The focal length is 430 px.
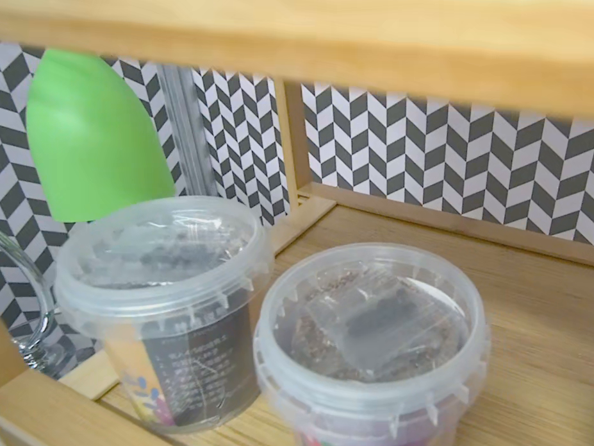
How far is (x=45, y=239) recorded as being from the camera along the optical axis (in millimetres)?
608

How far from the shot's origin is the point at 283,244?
0.934 ft

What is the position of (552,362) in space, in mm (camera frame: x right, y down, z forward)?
(117, 60, 175)

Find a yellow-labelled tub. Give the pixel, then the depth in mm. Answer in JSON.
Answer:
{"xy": [169, 316], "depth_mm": 145}

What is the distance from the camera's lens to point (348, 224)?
299 millimetres

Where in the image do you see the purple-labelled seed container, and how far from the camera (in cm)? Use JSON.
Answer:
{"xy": [368, 368], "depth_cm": 11.5}

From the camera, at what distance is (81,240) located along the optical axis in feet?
0.57

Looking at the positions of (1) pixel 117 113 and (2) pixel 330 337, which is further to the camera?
(1) pixel 117 113

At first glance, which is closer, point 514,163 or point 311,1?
point 311,1

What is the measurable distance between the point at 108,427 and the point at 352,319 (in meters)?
0.11

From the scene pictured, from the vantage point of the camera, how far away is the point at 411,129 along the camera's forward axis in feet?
1.52

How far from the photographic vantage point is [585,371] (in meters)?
0.17

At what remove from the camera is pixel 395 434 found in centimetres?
10.4

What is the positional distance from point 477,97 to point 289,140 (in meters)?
0.27

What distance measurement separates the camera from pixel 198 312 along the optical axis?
5.77 inches

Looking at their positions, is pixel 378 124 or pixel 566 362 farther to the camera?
pixel 378 124

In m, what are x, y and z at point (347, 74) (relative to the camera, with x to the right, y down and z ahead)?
(0.008, -0.021, 0.066)

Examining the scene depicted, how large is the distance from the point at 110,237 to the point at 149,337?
0.150 feet
